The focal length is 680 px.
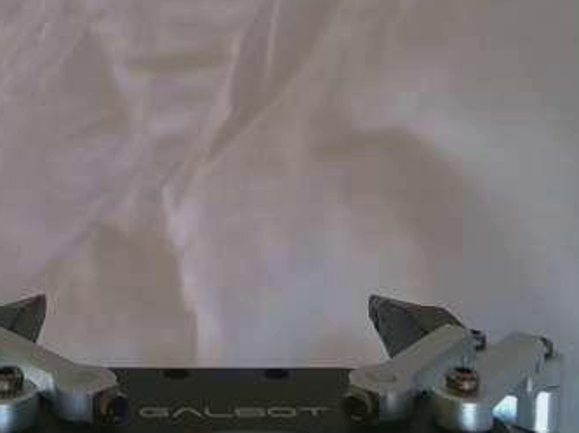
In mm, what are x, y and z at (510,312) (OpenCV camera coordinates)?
(66, 28, 223)

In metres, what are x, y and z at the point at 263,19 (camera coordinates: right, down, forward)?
(-0.017, -0.128, 0.437)

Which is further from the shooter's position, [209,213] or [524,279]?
[209,213]

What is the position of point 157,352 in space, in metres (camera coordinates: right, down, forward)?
(-0.061, 0.062, 0.315)

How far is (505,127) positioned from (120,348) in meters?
0.199

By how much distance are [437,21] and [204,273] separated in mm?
162

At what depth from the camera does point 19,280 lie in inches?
16.77

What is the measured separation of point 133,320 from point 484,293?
0.178 m

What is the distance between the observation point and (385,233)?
0.269 meters

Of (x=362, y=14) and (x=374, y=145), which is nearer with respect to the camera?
(x=374, y=145)

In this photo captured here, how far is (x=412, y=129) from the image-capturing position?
0.292 meters

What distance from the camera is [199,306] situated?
31.7cm

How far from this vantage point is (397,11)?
0.356 meters

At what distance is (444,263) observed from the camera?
0.246 meters

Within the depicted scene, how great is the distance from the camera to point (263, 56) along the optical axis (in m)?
0.411

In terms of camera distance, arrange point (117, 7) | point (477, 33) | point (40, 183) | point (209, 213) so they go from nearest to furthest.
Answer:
1. point (477, 33)
2. point (209, 213)
3. point (40, 183)
4. point (117, 7)

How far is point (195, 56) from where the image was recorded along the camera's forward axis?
0.467 metres

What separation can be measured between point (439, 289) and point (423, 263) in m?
0.013

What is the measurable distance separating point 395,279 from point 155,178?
204mm

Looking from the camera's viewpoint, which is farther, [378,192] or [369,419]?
[378,192]

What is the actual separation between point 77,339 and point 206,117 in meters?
0.155

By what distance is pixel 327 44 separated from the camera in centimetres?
37.6

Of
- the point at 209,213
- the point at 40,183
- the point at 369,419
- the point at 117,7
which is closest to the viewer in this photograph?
the point at 369,419
